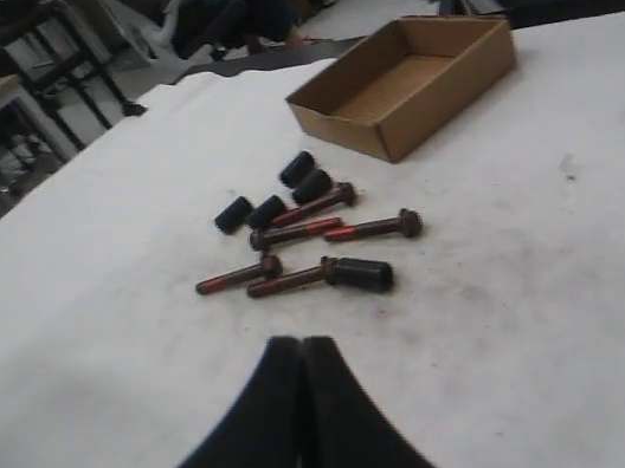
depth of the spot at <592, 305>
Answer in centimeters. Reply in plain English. From the viewpoint of this photo, the spot at <592, 305> is 29 cm away.
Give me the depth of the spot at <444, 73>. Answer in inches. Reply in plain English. The spot at <444, 73> appears at a camera distance of 18 in.
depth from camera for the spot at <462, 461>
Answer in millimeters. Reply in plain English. From the lens, the spot at <462, 461> is about 259 mm away.
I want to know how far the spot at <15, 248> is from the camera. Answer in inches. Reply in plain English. The distance from the camera to the spot at <15, 248> is 25 in.
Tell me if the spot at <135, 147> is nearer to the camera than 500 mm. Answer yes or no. no
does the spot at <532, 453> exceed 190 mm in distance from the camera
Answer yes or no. yes
